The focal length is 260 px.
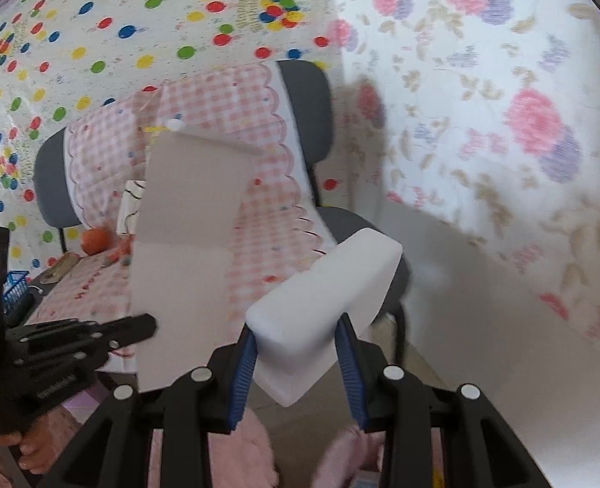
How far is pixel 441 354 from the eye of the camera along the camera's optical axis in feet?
1.98

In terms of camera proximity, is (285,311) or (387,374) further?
(285,311)

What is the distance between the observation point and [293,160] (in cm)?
55.4

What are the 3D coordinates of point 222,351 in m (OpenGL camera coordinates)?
(-0.029, -0.041, -0.091)

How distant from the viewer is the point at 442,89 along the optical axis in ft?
1.36

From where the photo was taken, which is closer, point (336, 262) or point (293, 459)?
point (336, 262)

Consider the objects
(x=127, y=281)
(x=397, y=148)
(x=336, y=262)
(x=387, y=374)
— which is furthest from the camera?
(x=397, y=148)

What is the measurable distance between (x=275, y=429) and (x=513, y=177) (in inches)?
30.17

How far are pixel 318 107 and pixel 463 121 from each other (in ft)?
1.01

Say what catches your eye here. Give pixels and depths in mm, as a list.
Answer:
- white foam block (325,289): 126 mm

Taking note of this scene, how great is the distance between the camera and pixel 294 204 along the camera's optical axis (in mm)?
584

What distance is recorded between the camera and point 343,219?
1.558ft

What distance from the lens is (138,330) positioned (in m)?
0.15

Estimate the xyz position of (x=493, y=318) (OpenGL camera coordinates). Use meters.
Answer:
(0.404, -0.146, -0.420)

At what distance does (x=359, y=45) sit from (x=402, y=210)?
0.51 meters

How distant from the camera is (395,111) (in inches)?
22.79

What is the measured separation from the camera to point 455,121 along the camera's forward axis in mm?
417

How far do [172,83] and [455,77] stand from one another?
612 mm
